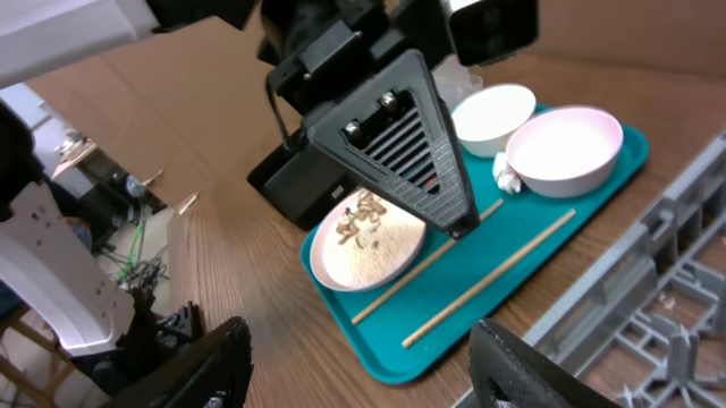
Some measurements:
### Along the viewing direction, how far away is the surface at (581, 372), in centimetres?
29.6 centimetres.

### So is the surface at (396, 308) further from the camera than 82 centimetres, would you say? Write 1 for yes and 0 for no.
0

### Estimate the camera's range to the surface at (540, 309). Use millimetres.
358 millimetres.

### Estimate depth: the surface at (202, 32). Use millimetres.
815 millimetres.

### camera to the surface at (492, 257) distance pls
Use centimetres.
41.8 centimetres.

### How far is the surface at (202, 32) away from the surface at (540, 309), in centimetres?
85.0 centimetres.

